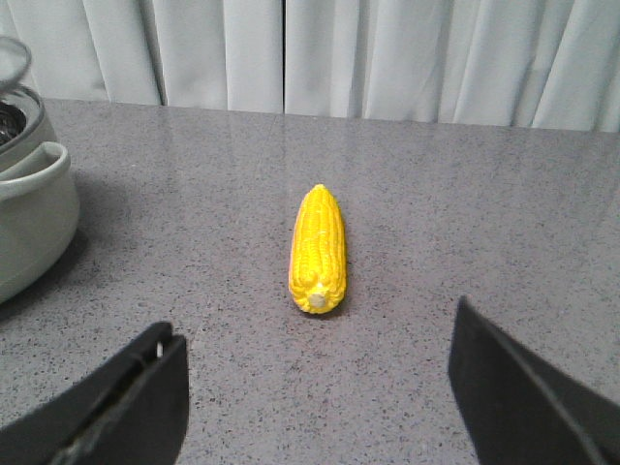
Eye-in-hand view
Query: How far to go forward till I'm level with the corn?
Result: around 25.0cm
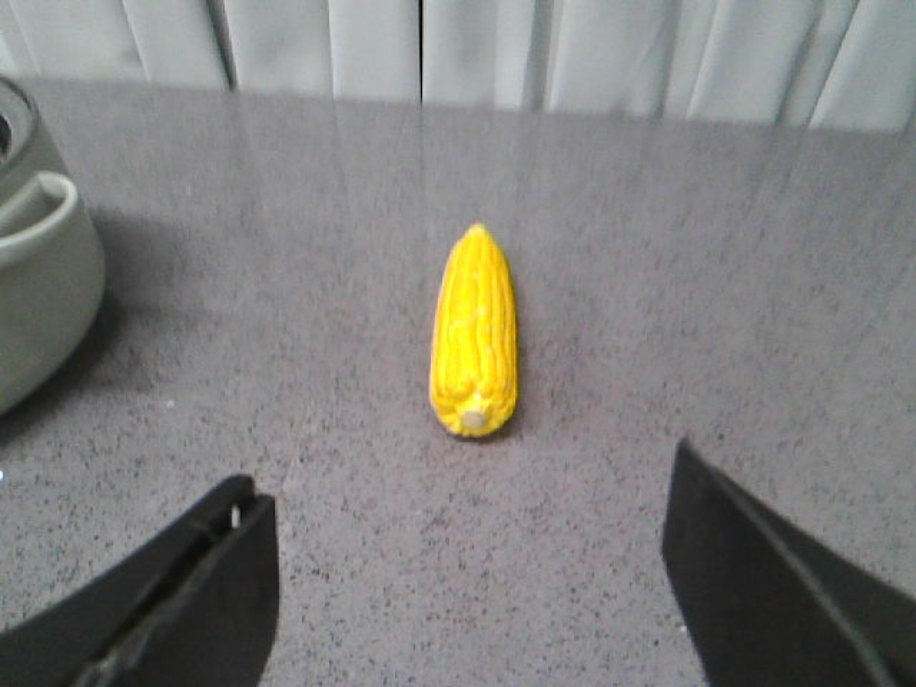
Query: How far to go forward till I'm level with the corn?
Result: around 25.0cm
